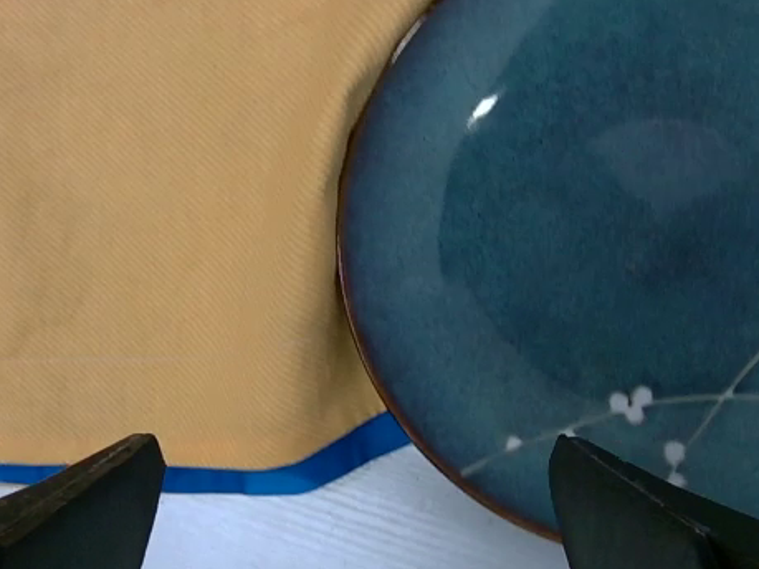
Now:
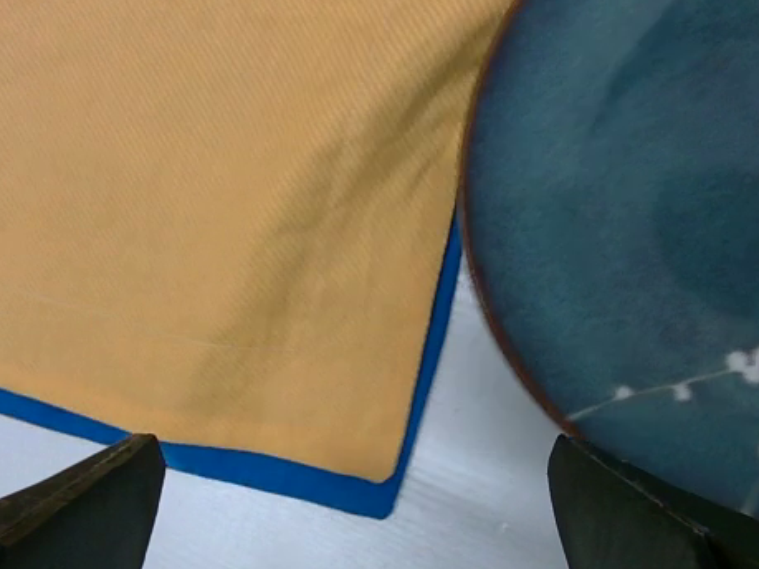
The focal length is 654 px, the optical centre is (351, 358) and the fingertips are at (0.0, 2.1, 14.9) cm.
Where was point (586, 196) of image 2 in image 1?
[463, 257]
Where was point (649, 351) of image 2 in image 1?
[535, 400]
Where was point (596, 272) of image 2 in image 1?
[480, 328]
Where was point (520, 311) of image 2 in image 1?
[407, 374]
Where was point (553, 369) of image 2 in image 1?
[442, 427]
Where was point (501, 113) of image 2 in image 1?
[374, 191]
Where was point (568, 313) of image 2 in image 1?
[455, 370]
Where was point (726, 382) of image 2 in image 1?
[609, 425]
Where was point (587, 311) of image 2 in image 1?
[475, 367]
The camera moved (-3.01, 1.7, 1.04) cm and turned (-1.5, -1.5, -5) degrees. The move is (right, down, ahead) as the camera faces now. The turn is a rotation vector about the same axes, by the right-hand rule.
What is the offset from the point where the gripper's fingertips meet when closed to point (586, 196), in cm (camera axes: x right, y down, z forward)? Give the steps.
Same point in image 1: (463, 257)
Lens distortion: small
With the camera's turn undone = (463, 257) rotated by (1.5, 1.5, 5) degrees = (490, 250)
Disparity in x = 490 - 586 = -96 px
Pixels from centre = 490 - 351 = 139 px
Depth = (focal length * move right - pixels from centre * move ahead) / disparity = (654 * (-3.01) - 139 * 1.04) / (-96) = (-1968.54 - 144.56) / (-96) = -2113.1 / (-96) = 22.0 cm
Right of the camera = (x - centre x) * depth / focal length = (586 - 351) * 22.0 / 654 = 7.9 cm
Down from the camera = (y - centre y) * depth / focal length = (196 - 358) * 22.0 / 654 = -5.4 cm
From the fingertips = (right, down, depth) - fingertips = (7.9, -5.4, 22.0) - (0.0, 2.1, 14.9) = (7.9, -7.5, 7.1) cm
Would closing now pinch that exact spot? no
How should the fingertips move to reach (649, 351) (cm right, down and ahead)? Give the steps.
Same point in image 1: (535, 400)
Lens distortion: small
With the camera's turn undone = (535, 400) rotated by (1.5, 1.5, 5) degrees = (550, 400)
Disparity in x = 550 - 649 = -99 px
Pixels from centre = 550 - 351 = 199 px
Depth = (focal length * move right - pixels from centre * move ahead) / disparity = (654 * (-3.01) - 199 * 1.04) / (-99) = (-1968.54 - 206.96) / (-99) = -2175.5 / (-99) = 22.0 cm
Right of the camera = (x - centre x) * depth / focal length = (649 - 351) * 22.0 / 654 = 10.0 cm
Down from the camera = (y - centre y) * depth / focal length = (351 - 358) * 22.0 / 654 = -0.2 cm
From the fingertips = (right, down, depth) - fingertips = (10.0, -0.2, 22.0) - (0.0, 2.1, 14.9) = (10.0, -2.3, 7.1) cm
Would closing now pinch that exact spot? no
